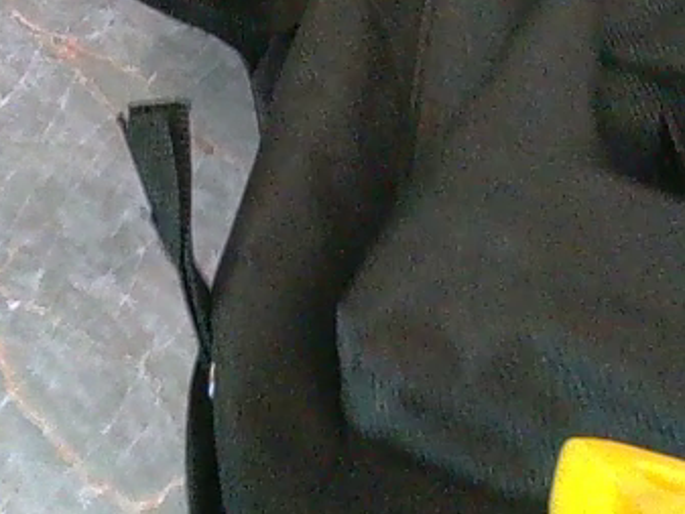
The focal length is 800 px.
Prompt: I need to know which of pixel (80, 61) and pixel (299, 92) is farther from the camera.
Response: Farther: pixel (80, 61)

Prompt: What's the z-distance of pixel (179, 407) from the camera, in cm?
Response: I'd say 26.8 cm.

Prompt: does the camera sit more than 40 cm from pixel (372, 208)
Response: Nope

